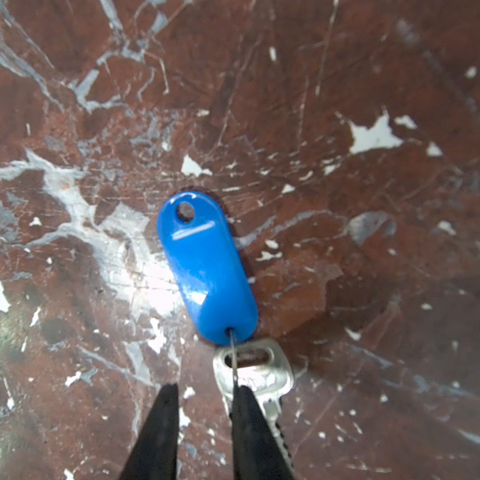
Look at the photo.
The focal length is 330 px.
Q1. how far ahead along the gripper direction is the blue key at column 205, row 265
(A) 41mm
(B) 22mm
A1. B

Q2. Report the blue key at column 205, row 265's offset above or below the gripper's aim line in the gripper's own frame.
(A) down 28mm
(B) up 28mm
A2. B

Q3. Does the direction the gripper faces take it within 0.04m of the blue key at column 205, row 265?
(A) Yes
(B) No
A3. A

